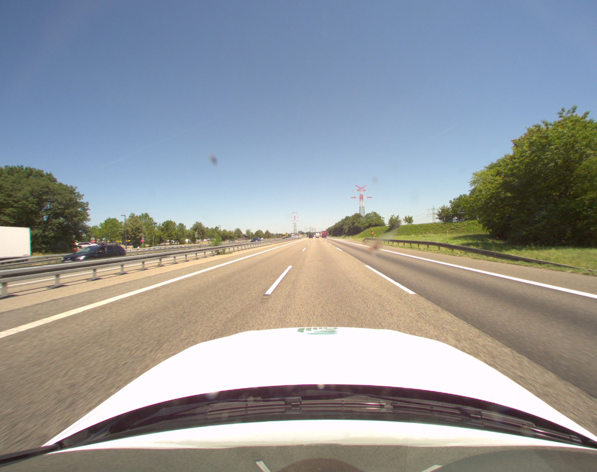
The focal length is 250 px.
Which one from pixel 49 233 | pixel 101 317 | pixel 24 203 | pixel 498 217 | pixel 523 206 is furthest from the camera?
pixel 49 233

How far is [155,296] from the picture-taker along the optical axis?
664 cm

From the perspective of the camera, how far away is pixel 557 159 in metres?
13.9

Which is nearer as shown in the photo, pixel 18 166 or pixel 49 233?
pixel 49 233

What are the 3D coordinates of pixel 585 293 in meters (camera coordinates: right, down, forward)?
(7.13, 1.40, 5.75)

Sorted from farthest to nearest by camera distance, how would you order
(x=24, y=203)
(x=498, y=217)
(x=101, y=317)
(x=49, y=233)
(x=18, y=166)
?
(x=18, y=166)
(x=49, y=233)
(x=24, y=203)
(x=498, y=217)
(x=101, y=317)

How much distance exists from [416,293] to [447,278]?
8.84 ft

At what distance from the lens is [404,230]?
72601mm

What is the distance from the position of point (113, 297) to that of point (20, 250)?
104 ft

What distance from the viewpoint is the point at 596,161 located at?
1221cm

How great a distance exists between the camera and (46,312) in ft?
18.0

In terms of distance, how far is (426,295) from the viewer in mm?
5862

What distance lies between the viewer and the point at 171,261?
55.8 ft

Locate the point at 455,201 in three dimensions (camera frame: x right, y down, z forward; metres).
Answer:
(40.58, -8.77, 61.50)

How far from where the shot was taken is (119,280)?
30.8ft

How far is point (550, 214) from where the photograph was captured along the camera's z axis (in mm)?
15110

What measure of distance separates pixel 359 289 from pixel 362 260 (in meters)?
7.67

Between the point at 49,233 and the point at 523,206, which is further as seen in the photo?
the point at 49,233

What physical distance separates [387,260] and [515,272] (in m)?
5.85

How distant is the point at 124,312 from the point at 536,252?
18.9 metres

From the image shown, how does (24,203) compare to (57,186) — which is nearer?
(24,203)

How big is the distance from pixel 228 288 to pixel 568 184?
2238cm

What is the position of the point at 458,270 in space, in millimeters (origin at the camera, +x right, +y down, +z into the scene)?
(6252, 1341, 9309)
